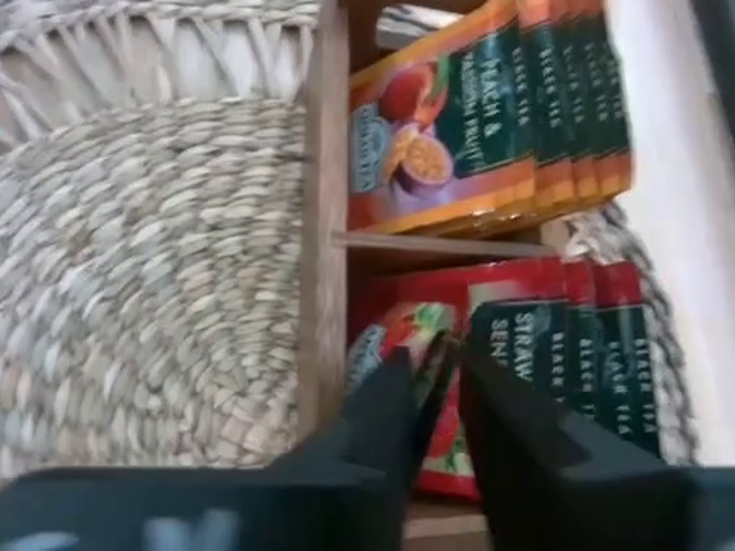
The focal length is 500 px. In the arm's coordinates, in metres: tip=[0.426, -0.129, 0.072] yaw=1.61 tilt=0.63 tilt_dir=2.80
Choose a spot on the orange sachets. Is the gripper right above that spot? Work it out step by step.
Orange sachets: at (493, 114)
Spot straight below the gripper: (434, 363)
Offset right in the picture: about 0.024 m
Offset up in the picture: about 0.072 m
Picture right, in the arm's axes = (cos(yaw), sin(yaw)) = (cos(1.61), sin(1.61)) = (-0.039, 0.999)
Picture up, in the arm's axes = (-sin(yaw), cos(yaw)) = (-0.999, -0.039)
Move = offset right * picture right + offset up * picture up = 0.024 * (-0.039, 0.999) + 0.072 * (-0.999, -0.039) = (-0.073, 0.021) m
Goal = tip + move = (0.426, -0.129) + (-0.073, 0.021) = (0.353, -0.108) m
Distance to move = sqrt((-0.073)^2 + 0.021^2) = 0.076 m
Lined up (within 0.02 m)? 0.076 >= 0.02, so no
